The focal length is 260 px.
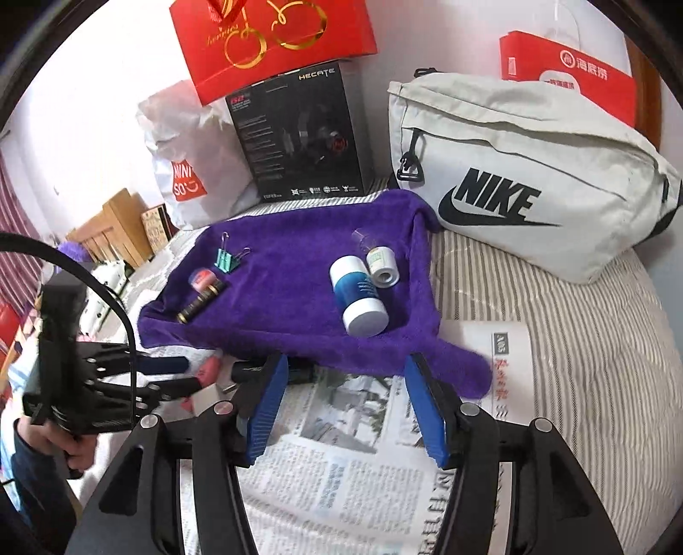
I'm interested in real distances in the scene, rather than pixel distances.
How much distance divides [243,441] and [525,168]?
29.3 centimetres

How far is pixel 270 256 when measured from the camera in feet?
1.125

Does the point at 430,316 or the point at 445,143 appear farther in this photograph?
the point at 445,143

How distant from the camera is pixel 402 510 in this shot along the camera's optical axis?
4.86 inches

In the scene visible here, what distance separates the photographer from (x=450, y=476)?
134 mm

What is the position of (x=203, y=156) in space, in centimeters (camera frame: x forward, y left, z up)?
(35.8, 24.5, 22.8)

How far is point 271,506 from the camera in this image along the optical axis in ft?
0.442

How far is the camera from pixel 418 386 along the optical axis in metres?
0.095

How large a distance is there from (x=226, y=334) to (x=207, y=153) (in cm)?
33.9

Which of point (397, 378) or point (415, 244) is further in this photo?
point (415, 244)

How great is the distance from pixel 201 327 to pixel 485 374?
0.251m

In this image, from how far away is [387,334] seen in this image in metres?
0.224

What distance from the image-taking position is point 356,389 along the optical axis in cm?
19.9

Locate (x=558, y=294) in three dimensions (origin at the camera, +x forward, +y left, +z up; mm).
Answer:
(213, -224, -5)

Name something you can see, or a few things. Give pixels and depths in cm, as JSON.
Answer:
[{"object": "Nike bag", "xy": [529, 188], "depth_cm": 19.7}, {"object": "small white bottle", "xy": [383, 265], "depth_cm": 24.6}, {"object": "dark brown tube", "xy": [200, 304], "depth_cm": 29.2}, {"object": "black Hecate box", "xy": [298, 132], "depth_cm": 36.1}, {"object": "purple towel", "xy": [298, 290], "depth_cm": 28.4}, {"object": "teal binder clip", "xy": [226, 258], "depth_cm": 33.7}]

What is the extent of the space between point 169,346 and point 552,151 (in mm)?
480

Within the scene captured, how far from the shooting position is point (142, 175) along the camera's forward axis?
2.060 ft

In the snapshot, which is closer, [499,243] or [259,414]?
[259,414]
